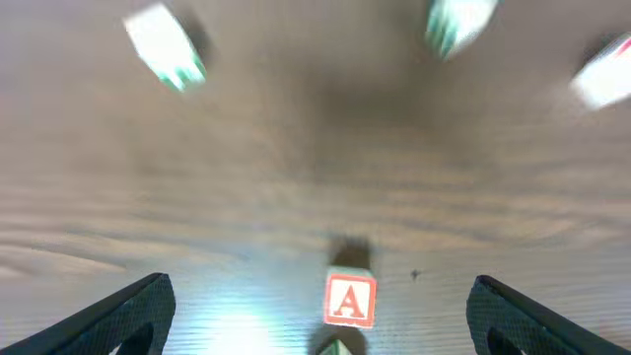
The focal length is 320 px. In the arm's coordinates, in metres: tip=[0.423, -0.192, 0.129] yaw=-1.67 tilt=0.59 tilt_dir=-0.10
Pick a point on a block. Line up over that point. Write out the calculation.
Block: pixel (351, 282)
Spot straight below the gripper: (315, 249)
Offset right in the picture: about 0.022 m
Offset up in the picture: about -0.018 m
Picture right, in the arm's axes = (cos(yaw), sin(yaw)) = (cos(-1.67), sin(-1.67)) = (-0.099, -0.995)
Picture up, in the arm's axes = (-sin(yaw), cos(yaw)) = (0.995, -0.099)
Move = offset right * picture right + offset up * picture up = 0.022 * (-0.099, -0.995) + (-0.018) * (0.995, -0.099) = (-0.020, -0.020) m
Target = tip + move = (0.423, -0.192) + (-0.020, -0.020) = (0.403, -0.212) m
Length of the move = sqrt((-0.020)^2 + (-0.020)^2) = 0.028 m
Lined up before the move (within 0.02 m)? 0.028 >= 0.02, so no
